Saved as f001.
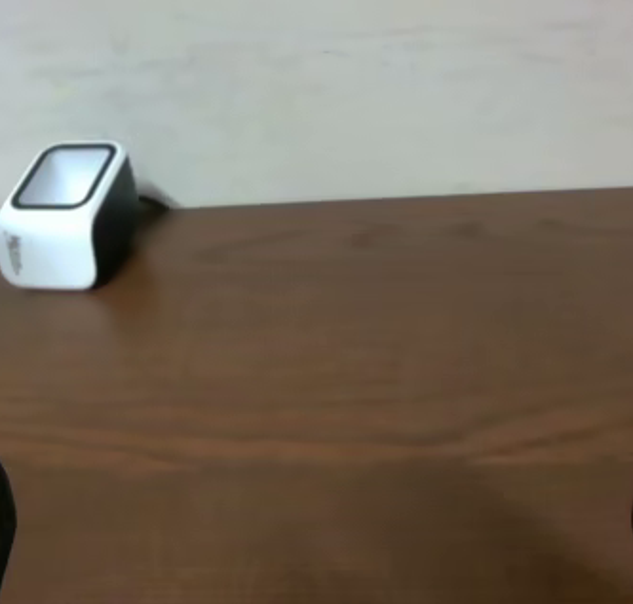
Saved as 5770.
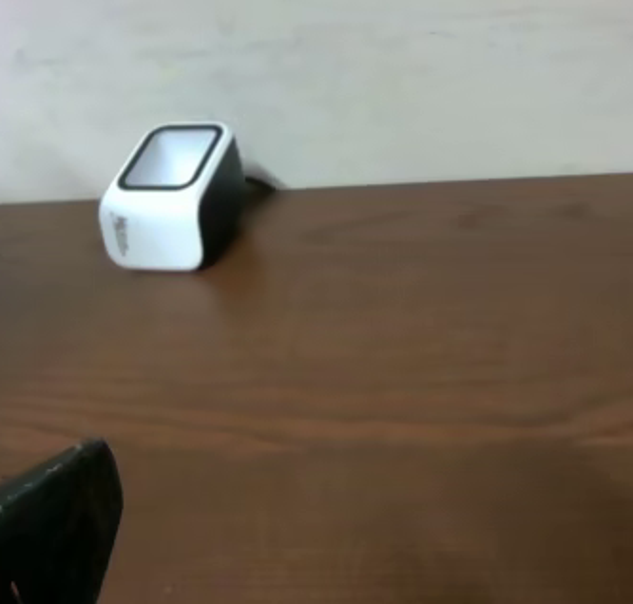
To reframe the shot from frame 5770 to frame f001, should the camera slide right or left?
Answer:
Right
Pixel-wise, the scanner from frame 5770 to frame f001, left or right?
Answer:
Left
